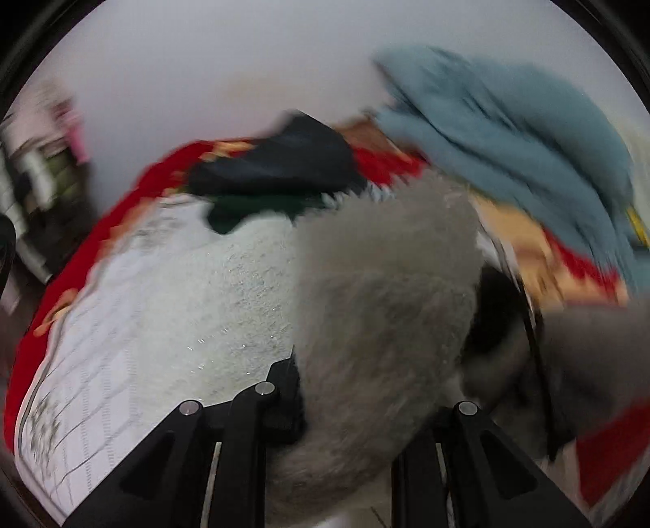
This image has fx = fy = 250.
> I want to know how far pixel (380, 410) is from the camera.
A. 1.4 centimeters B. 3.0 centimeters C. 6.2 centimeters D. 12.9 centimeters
C
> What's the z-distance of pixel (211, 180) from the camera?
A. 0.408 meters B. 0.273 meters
A
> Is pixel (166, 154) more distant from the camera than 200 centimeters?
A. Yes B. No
B
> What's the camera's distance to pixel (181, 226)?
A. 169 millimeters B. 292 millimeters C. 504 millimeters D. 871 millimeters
C
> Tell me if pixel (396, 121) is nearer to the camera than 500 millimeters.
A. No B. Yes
A
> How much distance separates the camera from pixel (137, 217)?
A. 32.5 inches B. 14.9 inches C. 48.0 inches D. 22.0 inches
D
